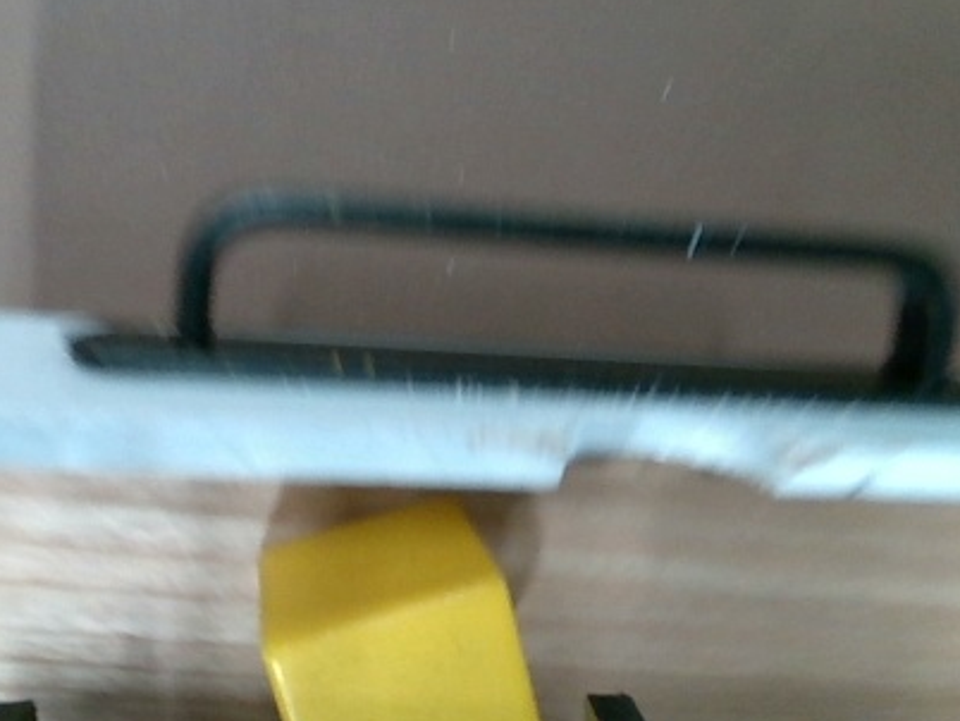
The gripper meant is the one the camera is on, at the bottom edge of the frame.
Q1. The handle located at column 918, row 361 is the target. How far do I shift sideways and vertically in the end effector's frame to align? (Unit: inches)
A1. right by 4.9 inches and up by 2.3 inches

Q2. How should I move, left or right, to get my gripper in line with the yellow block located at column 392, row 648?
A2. right

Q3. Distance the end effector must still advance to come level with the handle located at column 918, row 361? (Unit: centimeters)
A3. 3.3 centimeters

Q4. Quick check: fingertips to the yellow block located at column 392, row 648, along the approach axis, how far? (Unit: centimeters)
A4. 1.1 centimeters

